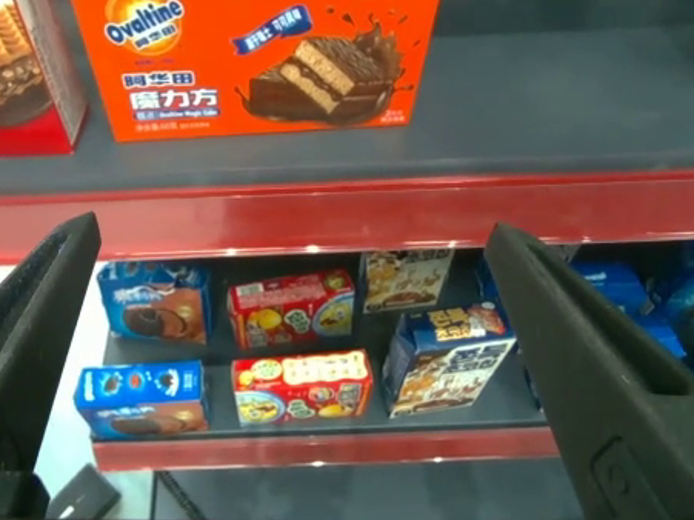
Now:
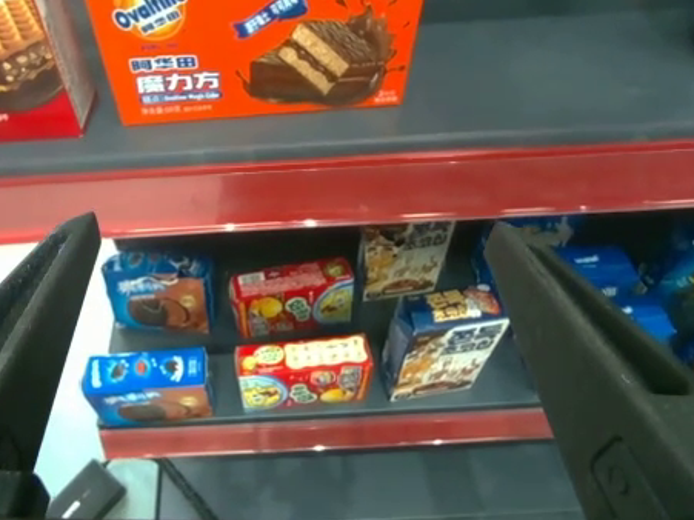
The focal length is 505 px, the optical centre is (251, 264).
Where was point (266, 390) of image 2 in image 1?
[263, 405]
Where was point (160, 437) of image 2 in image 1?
[154, 451]
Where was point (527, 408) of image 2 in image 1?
[532, 427]
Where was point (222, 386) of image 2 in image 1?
[218, 400]
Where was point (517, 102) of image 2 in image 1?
[531, 124]
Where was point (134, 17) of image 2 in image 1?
[127, 31]
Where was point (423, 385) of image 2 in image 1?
[424, 402]
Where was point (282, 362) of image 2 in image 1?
[280, 377]
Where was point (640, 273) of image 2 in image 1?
[648, 289]
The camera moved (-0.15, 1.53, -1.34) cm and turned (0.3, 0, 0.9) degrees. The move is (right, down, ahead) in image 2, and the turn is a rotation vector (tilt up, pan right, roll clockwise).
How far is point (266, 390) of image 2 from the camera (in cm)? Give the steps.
Same point in image 1: (263, 405)
Lens distortion: small
With the camera's turn undone = (263, 405) rotated by (-0.3, 0, -0.9) degrees = (265, 408)
Shift in y = 408 - 390 = 18 px
Pixels from centre = 408 - 264 = 144 px
Depth = (focal length × move down - pixels from centre × move ahead) / shift = (505 × 1.53 - 144 × (-1.34)) / 18 = (772.65 - (-192.96)) / 18 = 965.61 / 18 = 53.6 cm
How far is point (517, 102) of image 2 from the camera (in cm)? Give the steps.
Same point in image 1: (531, 124)
Lens distortion: small
With the camera's turn undone = (531, 124) rotated by (-0.3, 0, -0.9) degrees = (528, 122)
Shift in y = 122 - 102 = 20 px
Pixels from centre = 122 - 264 = -142 px
Depth = (focal length × move down - pixels from centre × move ahead) / shift = (505 × 1.53 - (-142) × (-1.34)) / 20 = (772.65 - 190.28) / 20 = 582.37 / 20 = 29.1 cm
